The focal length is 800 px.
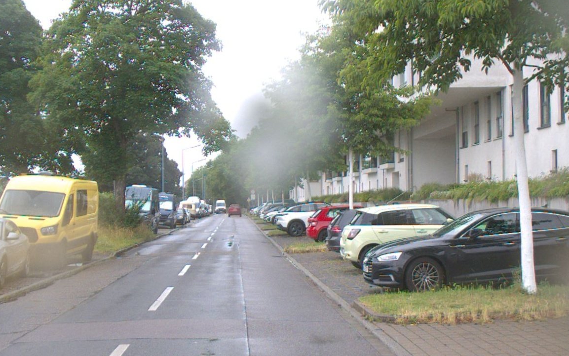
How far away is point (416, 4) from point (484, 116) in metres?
33.8

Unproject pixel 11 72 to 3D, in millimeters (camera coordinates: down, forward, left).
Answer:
(-7367, 57978, 20049)

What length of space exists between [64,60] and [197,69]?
21.1ft

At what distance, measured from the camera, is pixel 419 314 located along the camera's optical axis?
430 inches

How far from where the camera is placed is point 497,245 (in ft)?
45.4

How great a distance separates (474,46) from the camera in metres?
10.8

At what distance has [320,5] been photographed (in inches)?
418

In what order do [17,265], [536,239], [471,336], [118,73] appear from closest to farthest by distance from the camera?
[471,336] < [536,239] < [17,265] < [118,73]

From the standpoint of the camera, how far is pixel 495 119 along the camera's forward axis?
41.1 m

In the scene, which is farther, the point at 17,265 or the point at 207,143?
the point at 207,143

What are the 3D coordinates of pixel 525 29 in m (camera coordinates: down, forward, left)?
(-1.91, 10.98, -3.26)

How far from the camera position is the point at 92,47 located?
35.2m

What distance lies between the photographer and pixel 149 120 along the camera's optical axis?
1446 inches

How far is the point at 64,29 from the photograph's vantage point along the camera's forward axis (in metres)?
35.8

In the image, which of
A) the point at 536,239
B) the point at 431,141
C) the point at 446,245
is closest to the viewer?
the point at 536,239

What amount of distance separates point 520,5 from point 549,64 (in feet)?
4.10

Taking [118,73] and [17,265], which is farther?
[118,73]

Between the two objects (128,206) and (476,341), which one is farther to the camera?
(128,206)

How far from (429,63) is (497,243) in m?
3.87

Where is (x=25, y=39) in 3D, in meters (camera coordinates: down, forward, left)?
(-8.19, 49.18, 16.08)

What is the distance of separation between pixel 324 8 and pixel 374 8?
805 mm

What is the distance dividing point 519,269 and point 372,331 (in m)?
3.05

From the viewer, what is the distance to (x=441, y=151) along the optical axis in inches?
2302
